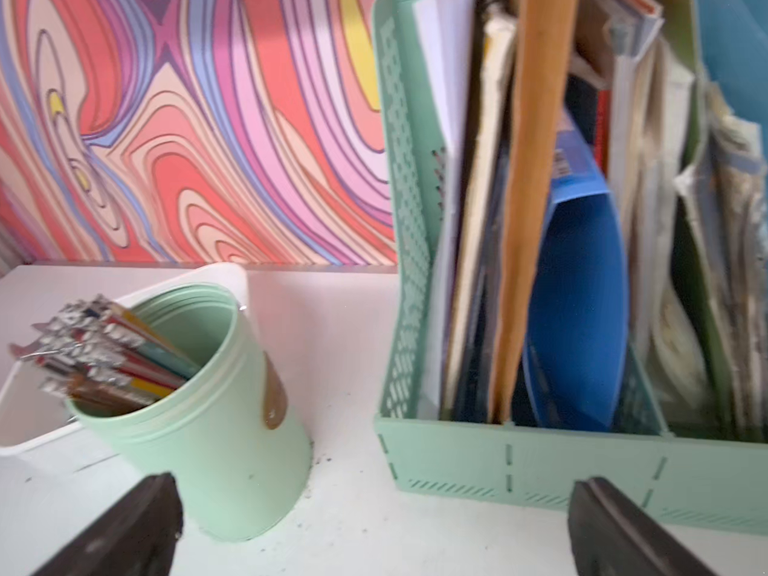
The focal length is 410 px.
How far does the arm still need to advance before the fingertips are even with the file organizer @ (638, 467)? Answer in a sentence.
Along the gripper's pointing direction, the file organizer @ (638, 467) lies ahead of the fingertips by 10 cm.

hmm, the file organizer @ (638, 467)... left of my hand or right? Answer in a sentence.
Relative to my fingers, the file organizer @ (638, 467) is on my right.

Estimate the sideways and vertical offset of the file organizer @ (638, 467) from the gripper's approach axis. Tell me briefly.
Move 14 cm to the right and 11 cm down.

